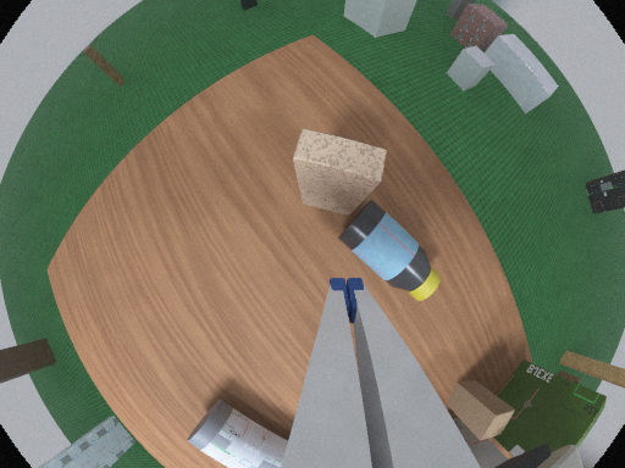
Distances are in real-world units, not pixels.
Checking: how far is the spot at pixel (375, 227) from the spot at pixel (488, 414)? Approx. 21.7 centimeters.
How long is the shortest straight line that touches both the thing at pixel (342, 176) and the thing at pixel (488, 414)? Approx. 23.2 centimeters.
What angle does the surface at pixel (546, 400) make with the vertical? Approx. 0 degrees.
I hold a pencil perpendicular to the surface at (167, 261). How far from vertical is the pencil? Approx. 0 degrees.
